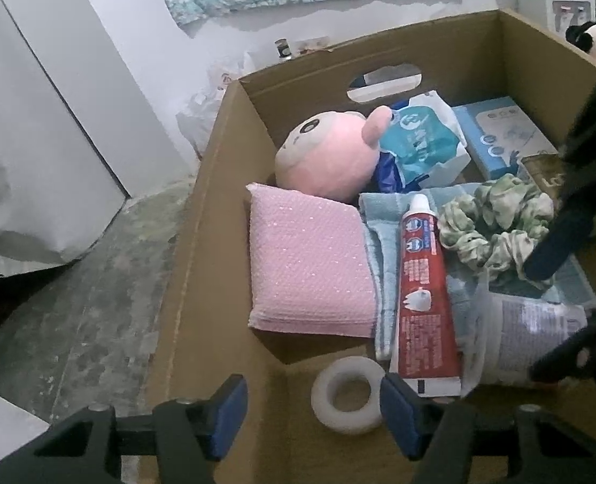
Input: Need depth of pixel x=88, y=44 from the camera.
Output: Roughly 92.7 cm
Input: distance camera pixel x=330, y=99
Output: Roughly 37.8 cm
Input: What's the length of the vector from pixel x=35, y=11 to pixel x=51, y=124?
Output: Roughly 36.1 cm
